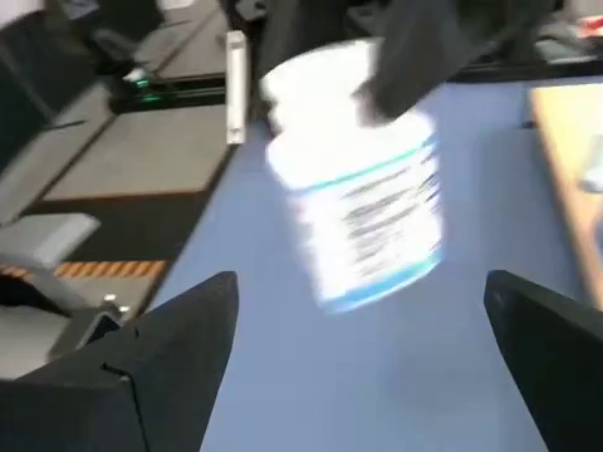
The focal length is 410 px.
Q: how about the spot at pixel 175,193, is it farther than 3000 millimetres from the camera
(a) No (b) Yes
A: a
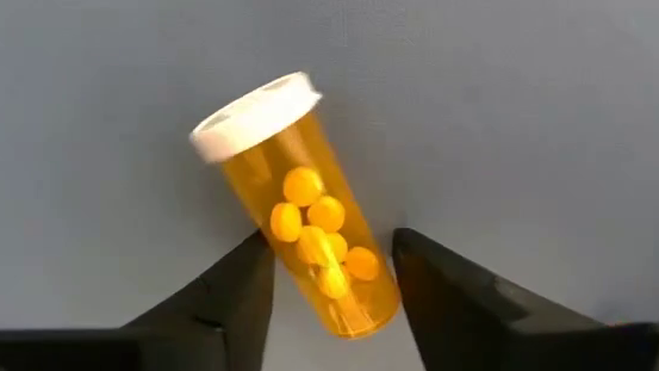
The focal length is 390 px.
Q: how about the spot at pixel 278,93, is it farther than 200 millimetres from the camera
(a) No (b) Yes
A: a
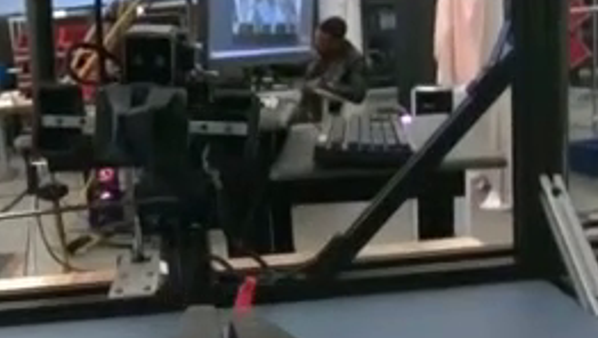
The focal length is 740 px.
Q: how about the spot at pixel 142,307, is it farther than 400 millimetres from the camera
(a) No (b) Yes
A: b
